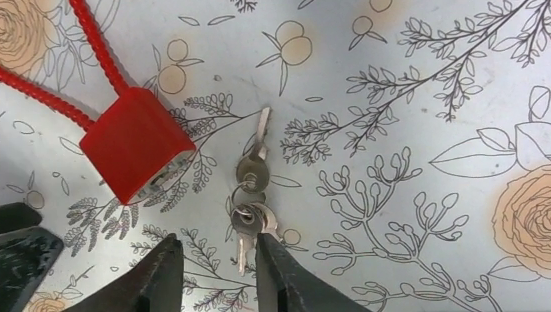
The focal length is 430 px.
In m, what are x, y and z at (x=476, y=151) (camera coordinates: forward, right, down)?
(0.153, 0.066, -0.001)

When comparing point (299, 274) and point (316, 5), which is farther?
point (316, 5)

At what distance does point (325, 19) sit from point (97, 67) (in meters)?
0.089

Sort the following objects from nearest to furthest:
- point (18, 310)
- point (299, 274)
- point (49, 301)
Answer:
point (299, 274) → point (18, 310) → point (49, 301)

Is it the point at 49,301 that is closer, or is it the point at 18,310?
the point at 18,310

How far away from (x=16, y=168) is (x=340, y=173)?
0.469 ft

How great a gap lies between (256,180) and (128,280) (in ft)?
0.254

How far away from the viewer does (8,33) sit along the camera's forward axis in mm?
170

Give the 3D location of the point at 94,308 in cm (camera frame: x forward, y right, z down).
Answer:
(7.8, -3.5, 3.0)

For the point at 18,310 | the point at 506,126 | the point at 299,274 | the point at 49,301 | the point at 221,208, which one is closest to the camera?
the point at 299,274

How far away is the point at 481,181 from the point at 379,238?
39 mm

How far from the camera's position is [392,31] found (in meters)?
0.149

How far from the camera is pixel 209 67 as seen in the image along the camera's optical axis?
0.161 metres

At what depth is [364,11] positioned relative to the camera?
14.9 cm

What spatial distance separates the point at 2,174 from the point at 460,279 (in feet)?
0.651

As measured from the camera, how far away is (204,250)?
6.99 inches

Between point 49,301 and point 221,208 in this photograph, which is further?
point 49,301

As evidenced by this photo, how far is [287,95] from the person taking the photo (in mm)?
159

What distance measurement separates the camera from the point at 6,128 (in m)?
0.180

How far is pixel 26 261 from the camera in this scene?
0.430 ft

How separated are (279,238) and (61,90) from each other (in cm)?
10.8

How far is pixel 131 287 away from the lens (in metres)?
0.091

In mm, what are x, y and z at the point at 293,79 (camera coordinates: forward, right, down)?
(157, 6, -27)
